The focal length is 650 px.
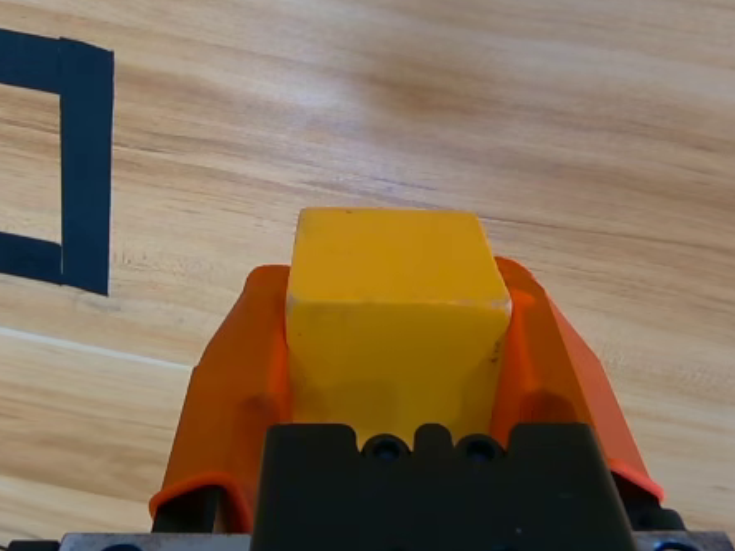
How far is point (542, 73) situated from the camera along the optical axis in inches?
8.57

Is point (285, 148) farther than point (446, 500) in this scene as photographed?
Yes

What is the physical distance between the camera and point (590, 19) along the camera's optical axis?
20.8cm

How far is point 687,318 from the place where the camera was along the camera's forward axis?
0.26 m

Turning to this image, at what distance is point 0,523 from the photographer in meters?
0.34

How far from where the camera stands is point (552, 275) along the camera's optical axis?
25.3cm

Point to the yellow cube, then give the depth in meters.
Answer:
(396, 301), 0.116 meters

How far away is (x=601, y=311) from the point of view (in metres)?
0.26

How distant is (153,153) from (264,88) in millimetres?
50

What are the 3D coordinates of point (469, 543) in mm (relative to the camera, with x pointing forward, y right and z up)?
(70, 11, -28)

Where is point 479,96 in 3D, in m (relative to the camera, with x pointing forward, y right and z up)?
(0.223, 0.039, 0.062)

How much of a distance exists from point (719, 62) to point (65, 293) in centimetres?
26.4

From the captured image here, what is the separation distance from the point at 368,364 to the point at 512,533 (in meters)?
0.06

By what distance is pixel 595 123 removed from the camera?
0.736ft

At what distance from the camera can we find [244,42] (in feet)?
0.72

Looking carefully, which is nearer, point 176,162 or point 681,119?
point 681,119

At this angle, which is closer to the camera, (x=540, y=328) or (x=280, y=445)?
(x=280, y=445)

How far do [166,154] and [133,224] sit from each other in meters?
0.03
